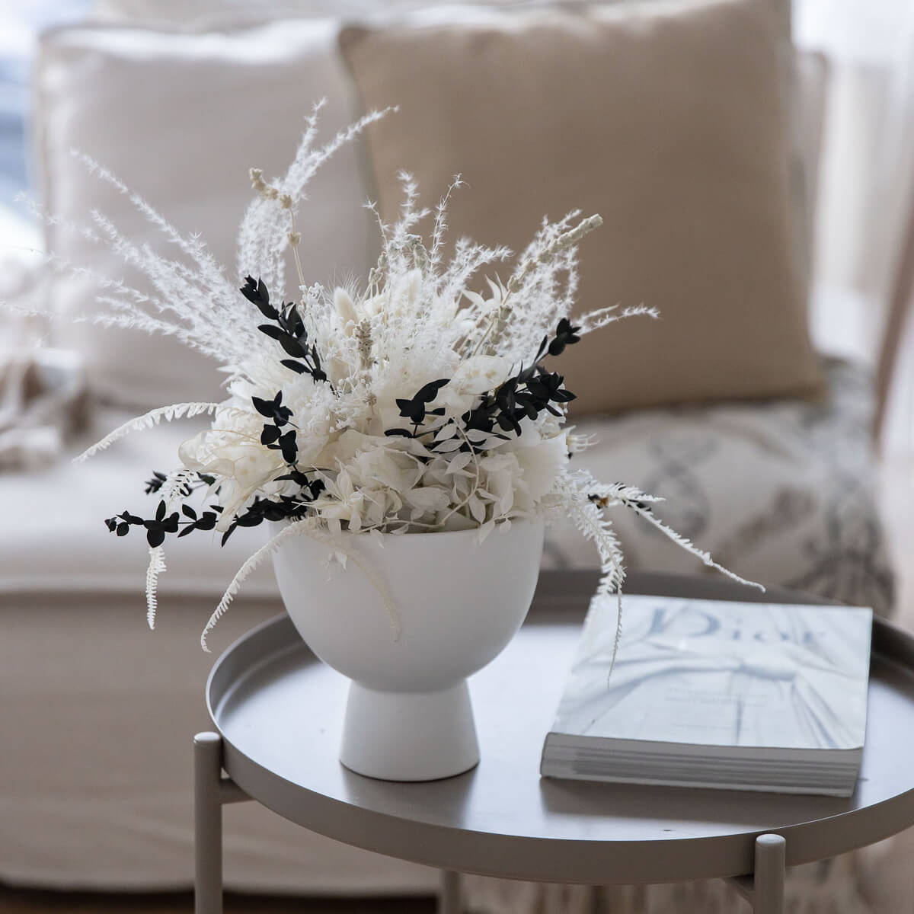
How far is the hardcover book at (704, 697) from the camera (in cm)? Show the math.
Endpoints: (566, 684), (868, 703)
True size ≈ 18.0 cm
Size in pixels = √((868 - 566)² + (703 - 684)²) = 303 px
Focal length ≈ 2570 px
Depth = focal length × true size / size in pixels = 2570 × 18.0 / 303 = 152.7 cm
